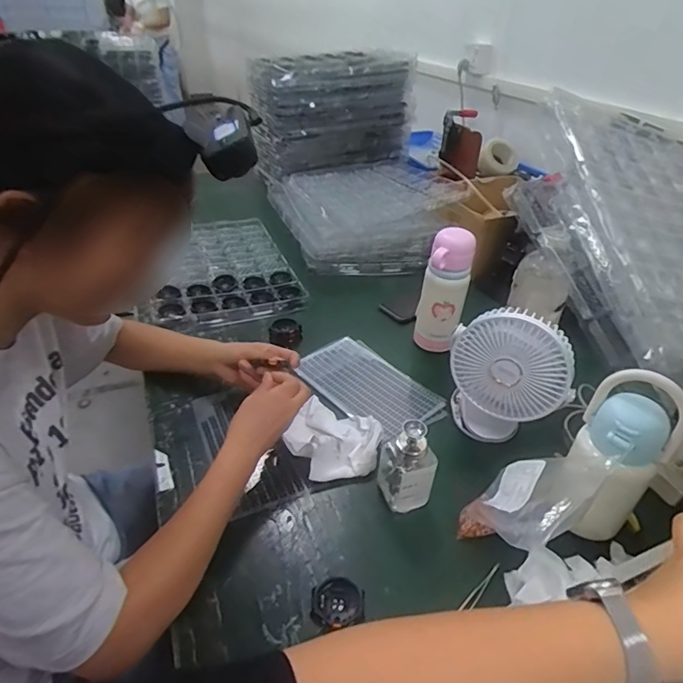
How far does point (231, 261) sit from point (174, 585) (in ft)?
2.486

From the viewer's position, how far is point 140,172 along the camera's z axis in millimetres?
459

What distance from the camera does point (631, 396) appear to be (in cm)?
50.4

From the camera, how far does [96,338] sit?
2.387 ft

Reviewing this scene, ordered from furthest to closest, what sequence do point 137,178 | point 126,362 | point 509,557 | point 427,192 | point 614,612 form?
1. point 427,192
2. point 126,362
3. point 509,557
4. point 137,178
5. point 614,612

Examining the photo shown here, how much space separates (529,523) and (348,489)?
8.90 inches

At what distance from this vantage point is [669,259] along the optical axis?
25.62 inches

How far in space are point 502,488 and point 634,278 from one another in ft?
0.962

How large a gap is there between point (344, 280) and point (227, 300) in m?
0.296

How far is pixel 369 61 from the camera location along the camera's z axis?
4.383ft

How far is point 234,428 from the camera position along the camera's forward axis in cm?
54.6

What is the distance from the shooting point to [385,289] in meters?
1.129

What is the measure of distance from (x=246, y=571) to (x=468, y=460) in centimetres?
31.5

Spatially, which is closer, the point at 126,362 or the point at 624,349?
the point at 624,349

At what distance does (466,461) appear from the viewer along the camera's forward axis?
25.21 inches

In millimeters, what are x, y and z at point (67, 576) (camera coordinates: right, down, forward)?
(-229, 196, 398)

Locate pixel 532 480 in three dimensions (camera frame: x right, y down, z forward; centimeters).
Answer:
(21.4, 15.5, 53.3)

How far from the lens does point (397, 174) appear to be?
1.252m

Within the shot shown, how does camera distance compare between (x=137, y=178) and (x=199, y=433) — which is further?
(x=199, y=433)

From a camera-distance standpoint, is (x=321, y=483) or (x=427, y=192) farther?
(x=427, y=192)

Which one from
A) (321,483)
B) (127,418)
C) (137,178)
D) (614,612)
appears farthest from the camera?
(127,418)

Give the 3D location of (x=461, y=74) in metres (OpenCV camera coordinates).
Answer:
(0.403, -0.892, 1.594)

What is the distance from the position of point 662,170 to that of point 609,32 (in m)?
0.677
